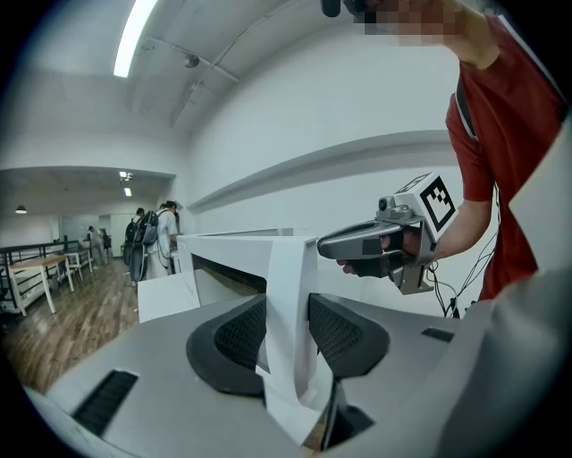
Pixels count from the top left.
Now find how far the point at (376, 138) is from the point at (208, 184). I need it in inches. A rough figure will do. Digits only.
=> 71
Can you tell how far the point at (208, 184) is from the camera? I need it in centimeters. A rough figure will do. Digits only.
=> 155
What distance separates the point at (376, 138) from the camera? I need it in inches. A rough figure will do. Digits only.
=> 23
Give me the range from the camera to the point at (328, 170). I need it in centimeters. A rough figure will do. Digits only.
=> 90
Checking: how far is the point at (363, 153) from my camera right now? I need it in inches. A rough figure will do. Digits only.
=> 30
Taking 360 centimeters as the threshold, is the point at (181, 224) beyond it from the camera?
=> No.
